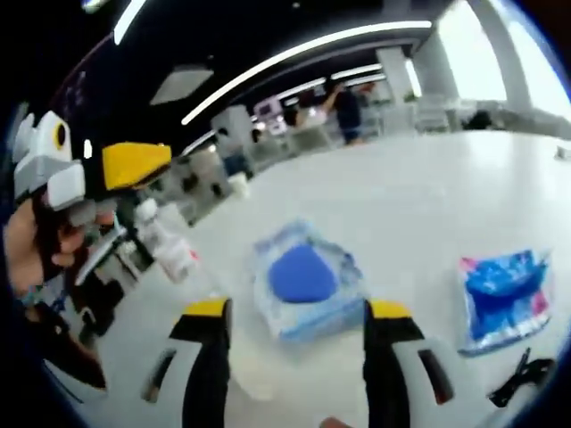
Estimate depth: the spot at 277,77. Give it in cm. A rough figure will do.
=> about 417cm
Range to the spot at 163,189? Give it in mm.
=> about 3914mm
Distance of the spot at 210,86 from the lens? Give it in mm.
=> about 3185mm
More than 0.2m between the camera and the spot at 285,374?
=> no
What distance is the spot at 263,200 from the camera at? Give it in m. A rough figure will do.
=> about 0.58m
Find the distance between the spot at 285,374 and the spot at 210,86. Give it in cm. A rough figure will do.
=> about 473cm
